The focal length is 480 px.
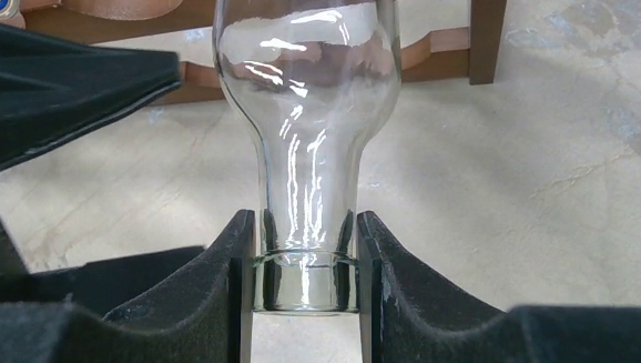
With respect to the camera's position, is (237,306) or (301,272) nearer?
(237,306)

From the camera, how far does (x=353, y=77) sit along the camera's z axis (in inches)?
5.17

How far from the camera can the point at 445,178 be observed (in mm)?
313

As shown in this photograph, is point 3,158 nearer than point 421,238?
Yes

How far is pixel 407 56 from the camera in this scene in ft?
0.998

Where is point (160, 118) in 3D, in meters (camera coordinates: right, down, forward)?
(-0.128, -0.050, 0.380)

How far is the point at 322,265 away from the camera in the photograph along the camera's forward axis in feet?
0.410

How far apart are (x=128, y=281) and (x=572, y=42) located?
0.953ft

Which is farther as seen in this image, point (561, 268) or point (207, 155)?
point (207, 155)

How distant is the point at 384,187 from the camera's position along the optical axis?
323 mm

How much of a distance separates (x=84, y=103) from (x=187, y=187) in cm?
23.6

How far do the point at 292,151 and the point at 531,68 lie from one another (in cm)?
23.5

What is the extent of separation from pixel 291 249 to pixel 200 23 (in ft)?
0.520

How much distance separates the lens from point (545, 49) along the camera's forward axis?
0.305m

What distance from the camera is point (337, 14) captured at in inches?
5.26

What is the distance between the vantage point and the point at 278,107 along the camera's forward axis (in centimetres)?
13.1

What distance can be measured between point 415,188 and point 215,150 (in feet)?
0.495

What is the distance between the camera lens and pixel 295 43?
0.434 ft

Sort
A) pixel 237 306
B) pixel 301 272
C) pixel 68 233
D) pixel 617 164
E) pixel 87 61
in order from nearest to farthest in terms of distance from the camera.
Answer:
pixel 237 306 < pixel 301 272 < pixel 87 61 < pixel 617 164 < pixel 68 233

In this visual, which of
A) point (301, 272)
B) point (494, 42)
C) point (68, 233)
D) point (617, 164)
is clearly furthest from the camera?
point (68, 233)

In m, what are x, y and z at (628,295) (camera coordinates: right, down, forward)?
(0.175, 0.065, 0.275)

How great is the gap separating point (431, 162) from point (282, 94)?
0.668ft

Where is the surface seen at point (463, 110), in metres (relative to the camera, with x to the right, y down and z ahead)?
(0.093, -0.046, 0.315)
